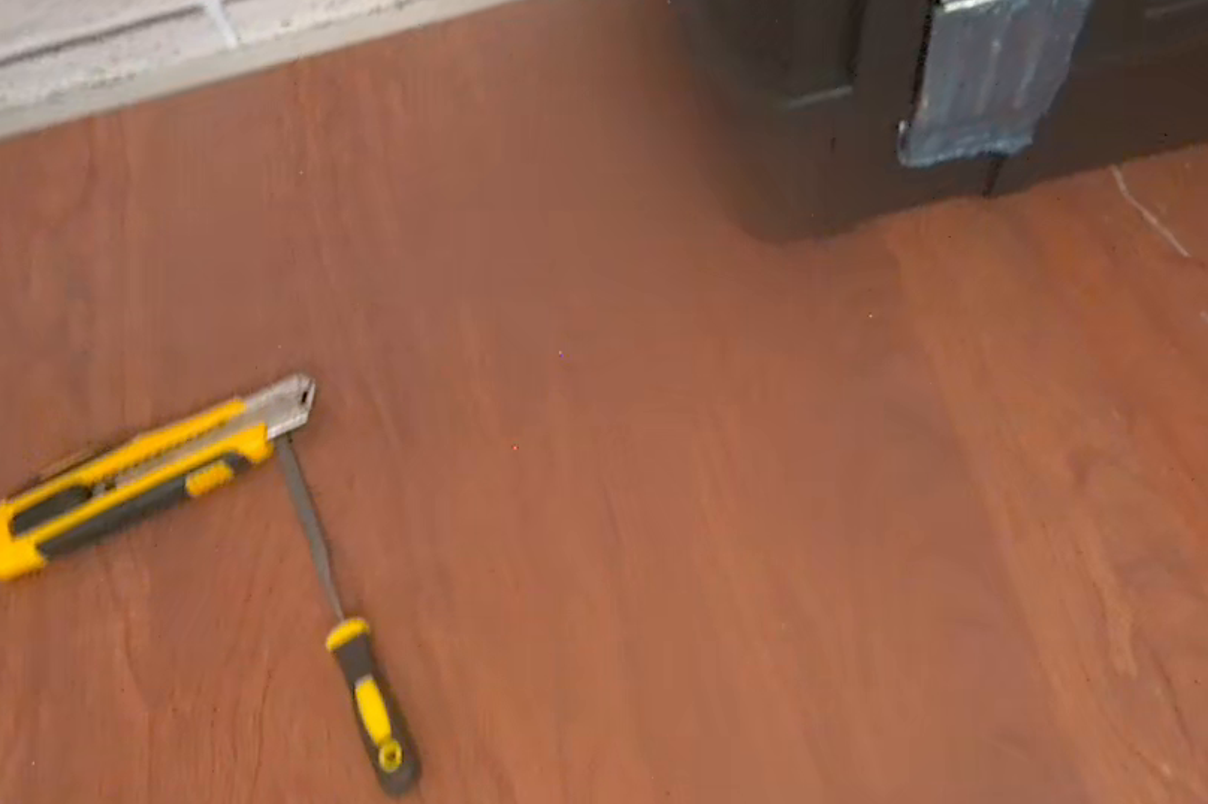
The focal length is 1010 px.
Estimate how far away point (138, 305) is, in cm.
49.5
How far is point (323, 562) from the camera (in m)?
0.414
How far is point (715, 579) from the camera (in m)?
0.383
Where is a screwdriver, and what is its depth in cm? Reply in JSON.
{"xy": [386, 738], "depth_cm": 37.4}
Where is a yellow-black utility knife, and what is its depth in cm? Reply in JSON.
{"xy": [106, 490], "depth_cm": 43.3}
